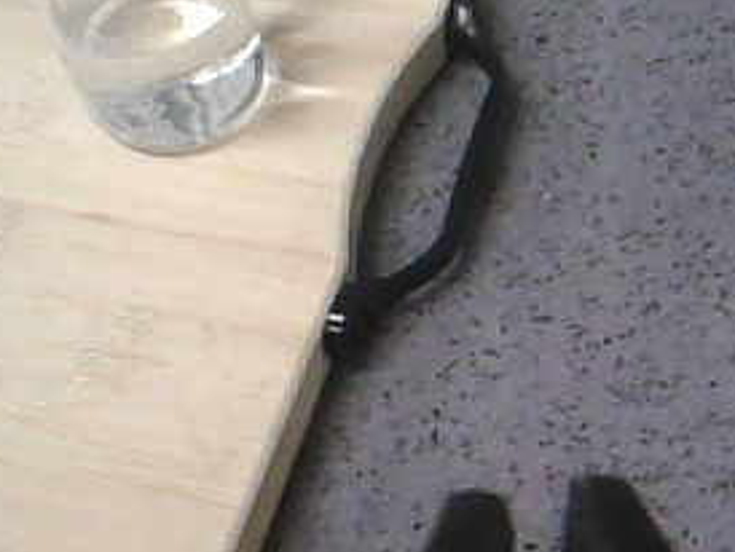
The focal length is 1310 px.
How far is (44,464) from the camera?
10.83 inches

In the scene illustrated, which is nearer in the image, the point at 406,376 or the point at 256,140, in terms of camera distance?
the point at 406,376

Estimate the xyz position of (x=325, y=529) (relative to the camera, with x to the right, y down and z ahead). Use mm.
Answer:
(-8, 52, 277)

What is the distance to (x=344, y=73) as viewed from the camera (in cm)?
32.5

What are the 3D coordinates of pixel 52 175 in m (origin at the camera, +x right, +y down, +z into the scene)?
(-0.072, -0.024, 0.319)

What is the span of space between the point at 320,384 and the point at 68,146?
0.287ft

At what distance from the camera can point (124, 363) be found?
28.6 centimetres

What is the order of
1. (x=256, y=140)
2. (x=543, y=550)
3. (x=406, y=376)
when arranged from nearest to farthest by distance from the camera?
(x=543, y=550) < (x=406, y=376) < (x=256, y=140)

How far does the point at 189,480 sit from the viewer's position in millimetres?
268

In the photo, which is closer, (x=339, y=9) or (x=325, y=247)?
(x=325, y=247)

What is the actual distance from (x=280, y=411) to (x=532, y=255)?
0.073 metres

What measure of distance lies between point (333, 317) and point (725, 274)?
90 millimetres

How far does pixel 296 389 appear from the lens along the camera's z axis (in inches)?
10.89

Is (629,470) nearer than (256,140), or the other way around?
(629,470)

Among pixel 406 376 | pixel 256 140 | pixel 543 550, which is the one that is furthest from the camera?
pixel 256 140

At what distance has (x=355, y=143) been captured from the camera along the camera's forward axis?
0.311 m

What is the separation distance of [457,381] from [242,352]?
0.047 meters

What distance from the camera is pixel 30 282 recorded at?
0.990ft

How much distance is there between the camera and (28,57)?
0.343 m

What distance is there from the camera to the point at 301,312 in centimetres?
28.6

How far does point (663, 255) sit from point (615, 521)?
0.204 m

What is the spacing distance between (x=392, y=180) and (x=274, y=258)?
0.147 feet

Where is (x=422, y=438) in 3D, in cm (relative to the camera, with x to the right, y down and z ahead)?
(1.2, 3.5, 28.4)
